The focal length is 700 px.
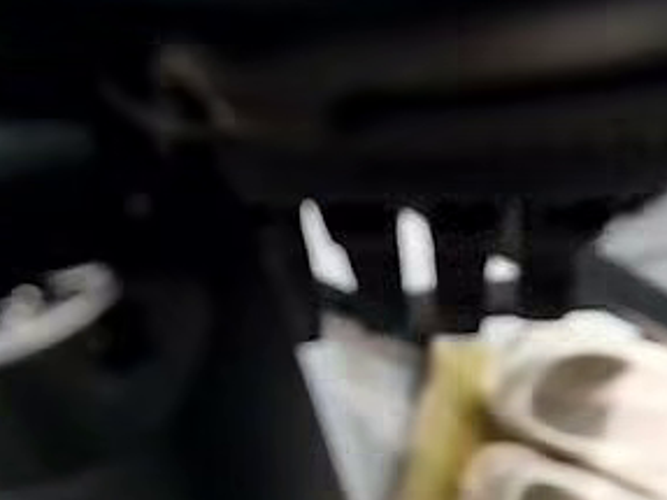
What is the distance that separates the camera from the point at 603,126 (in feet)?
0.180

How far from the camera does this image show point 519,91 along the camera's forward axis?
0.052 metres

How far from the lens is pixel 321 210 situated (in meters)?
0.094

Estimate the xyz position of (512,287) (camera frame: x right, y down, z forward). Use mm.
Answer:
(34, 7, 127)

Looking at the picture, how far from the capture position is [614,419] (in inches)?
17.95

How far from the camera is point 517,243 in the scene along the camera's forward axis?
10.5cm

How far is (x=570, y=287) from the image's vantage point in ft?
0.375

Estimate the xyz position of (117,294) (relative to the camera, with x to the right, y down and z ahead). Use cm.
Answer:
(-1.8, 0.4, 6.3)

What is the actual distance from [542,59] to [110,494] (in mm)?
49

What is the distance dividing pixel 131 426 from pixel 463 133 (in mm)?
37

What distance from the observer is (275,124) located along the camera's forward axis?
59 mm

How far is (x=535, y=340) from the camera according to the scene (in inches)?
19.13

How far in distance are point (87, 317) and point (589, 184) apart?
4.6cm

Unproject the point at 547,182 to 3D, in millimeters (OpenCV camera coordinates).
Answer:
(20, -6, 64)

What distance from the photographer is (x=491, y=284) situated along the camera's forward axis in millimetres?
126
